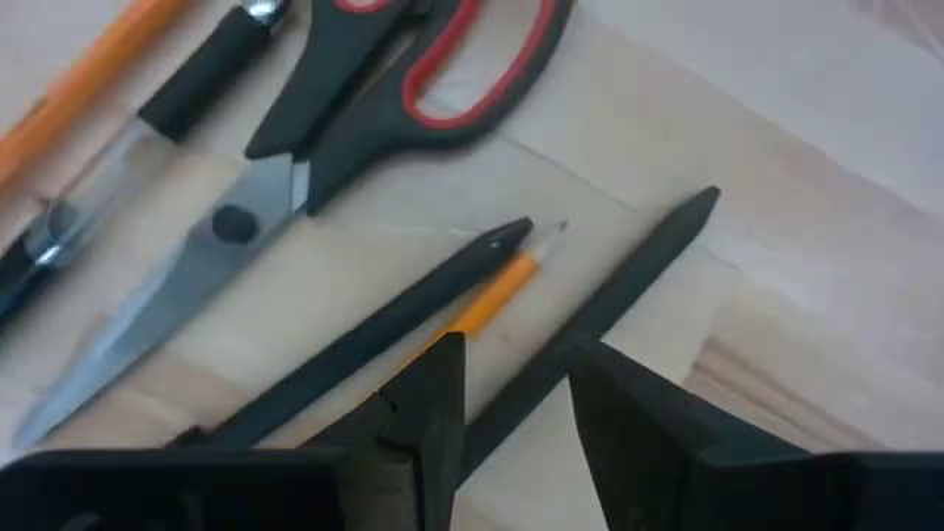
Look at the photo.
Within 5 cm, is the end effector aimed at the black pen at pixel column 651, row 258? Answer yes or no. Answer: Yes
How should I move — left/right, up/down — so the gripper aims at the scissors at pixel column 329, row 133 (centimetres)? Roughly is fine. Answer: 5 to the left; 5 up
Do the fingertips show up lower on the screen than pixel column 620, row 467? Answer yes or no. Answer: No
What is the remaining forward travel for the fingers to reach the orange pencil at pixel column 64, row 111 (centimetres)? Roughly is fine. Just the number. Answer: 3
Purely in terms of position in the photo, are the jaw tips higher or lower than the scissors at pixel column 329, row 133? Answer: Lower
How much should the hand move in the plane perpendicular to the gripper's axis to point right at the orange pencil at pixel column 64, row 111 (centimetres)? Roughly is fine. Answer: 12 to the left; 5 up
